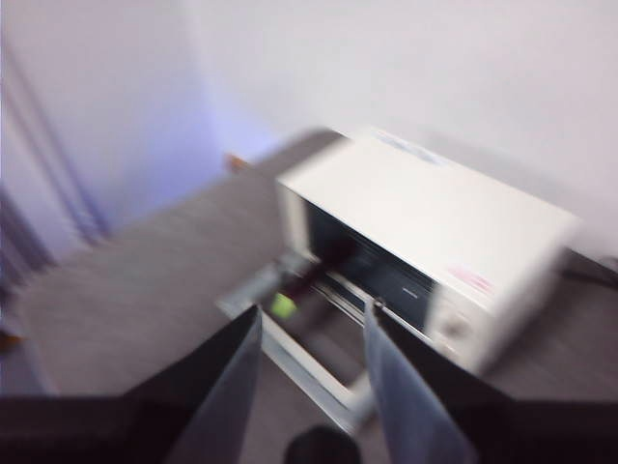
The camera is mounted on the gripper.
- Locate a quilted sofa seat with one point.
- I'd need a view that shows the quilted sofa seat, and this one doesn't.
